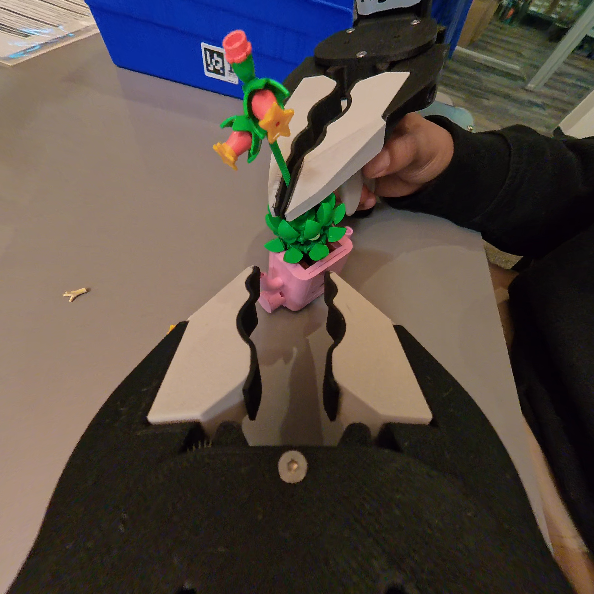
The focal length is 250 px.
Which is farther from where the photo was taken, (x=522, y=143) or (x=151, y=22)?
(x=151, y=22)

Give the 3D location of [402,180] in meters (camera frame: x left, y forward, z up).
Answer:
(-0.091, 0.216, 0.101)

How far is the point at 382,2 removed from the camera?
6.06 inches

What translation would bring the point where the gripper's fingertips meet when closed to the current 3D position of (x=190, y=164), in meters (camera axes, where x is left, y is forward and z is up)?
(0.106, 0.094, 0.117)

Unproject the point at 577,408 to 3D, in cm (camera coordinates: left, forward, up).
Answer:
(-19.4, 17.3, -7.7)

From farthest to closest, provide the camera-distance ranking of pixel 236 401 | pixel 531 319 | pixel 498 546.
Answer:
pixel 531 319 → pixel 236 401 → pixel 498 546

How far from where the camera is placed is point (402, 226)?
0.258 metres

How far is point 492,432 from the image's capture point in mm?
60

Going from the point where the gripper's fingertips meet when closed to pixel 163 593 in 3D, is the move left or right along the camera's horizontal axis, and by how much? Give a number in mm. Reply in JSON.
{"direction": "left", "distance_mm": 20}

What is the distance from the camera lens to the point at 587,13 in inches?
86.97

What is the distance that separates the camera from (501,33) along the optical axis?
140.48 inches

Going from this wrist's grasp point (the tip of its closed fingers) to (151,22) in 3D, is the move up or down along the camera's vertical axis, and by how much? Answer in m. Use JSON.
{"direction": "up", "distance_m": 0.275}

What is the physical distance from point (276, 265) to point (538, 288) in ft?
0.783

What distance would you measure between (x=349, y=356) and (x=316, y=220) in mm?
76

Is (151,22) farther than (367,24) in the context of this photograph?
Yes

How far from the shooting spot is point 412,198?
0.251 meters

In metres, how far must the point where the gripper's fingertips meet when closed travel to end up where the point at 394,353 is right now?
0.085

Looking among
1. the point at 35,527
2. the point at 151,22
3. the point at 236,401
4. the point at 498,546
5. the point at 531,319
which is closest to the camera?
the point at 498,546

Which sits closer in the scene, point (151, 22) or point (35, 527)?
point (35, 527)

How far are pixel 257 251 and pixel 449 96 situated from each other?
117.01 inches

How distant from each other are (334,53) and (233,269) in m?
0.152

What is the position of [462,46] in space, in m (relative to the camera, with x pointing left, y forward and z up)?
(-1.976, 2.984, 2.994)

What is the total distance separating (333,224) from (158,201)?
0.551ft

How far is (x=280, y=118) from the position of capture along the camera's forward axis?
75mm

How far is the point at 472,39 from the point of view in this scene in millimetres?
3034

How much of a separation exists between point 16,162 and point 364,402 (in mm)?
324

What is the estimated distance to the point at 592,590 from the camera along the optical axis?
160 millimetres
